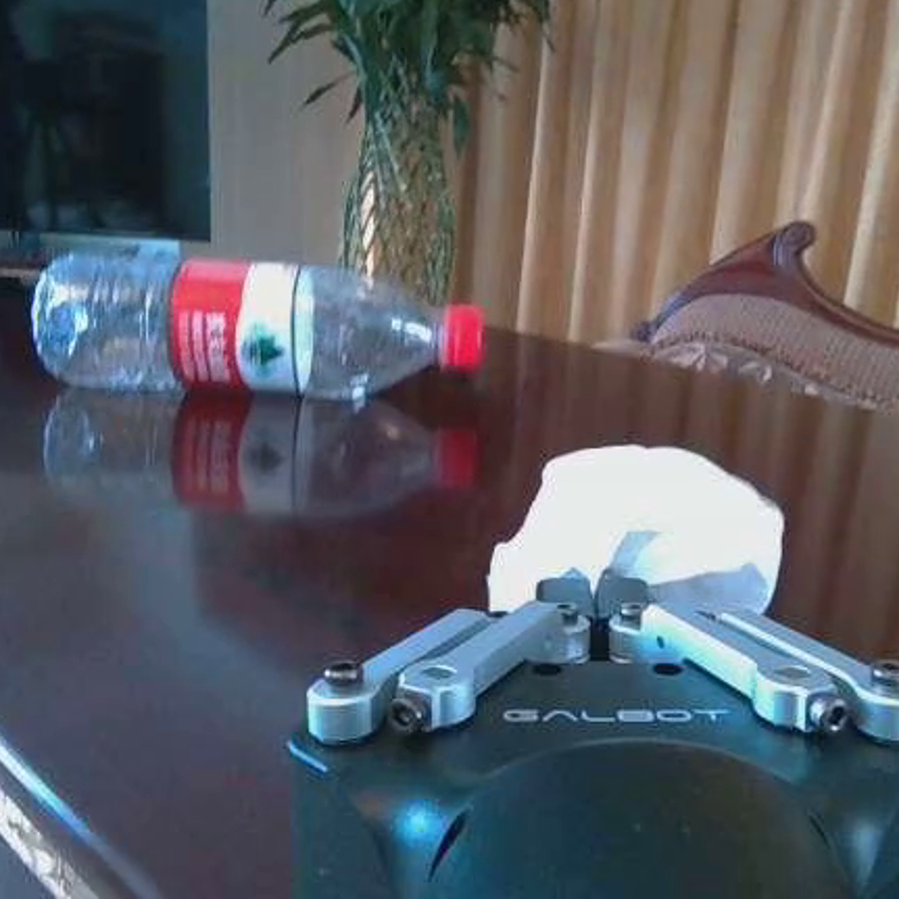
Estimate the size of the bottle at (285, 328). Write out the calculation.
Real size ≈ 20.7 cm
Edge pixels: (31, 317), (479, 337)
Size in the image = √((479 - 31)² + (337 - 317)²) = 448 px
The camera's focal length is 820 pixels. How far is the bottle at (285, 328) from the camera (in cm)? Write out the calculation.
Distance = focal length · real size / size in the image = 820 · 20.7 / 448 = 37.9 cm
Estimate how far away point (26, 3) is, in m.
2.010
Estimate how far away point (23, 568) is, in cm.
23.1
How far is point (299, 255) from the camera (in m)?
2.730
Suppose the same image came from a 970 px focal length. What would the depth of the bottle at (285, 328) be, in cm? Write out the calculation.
Distance = focal length · real size / size in the image = 970 · 20.7 / 448 = 44.8 cm
